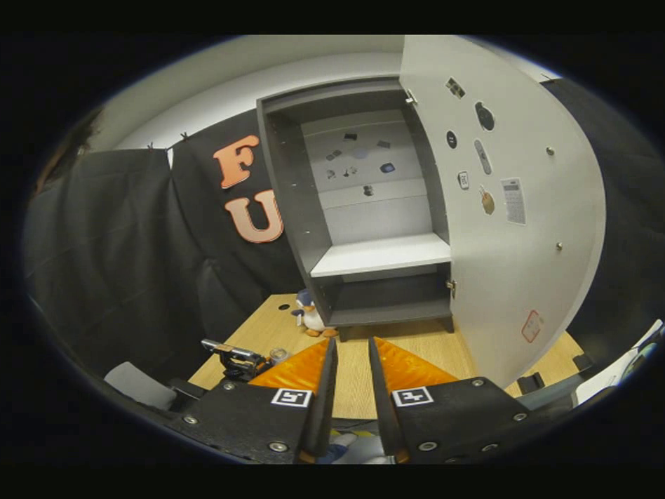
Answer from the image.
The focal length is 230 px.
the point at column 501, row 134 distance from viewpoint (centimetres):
15.3
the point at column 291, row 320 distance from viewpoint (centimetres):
93.4
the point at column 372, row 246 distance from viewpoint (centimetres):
78.5
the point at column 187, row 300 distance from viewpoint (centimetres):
112.1
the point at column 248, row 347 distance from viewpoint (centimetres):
76.8
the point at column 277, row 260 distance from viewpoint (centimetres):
120.4
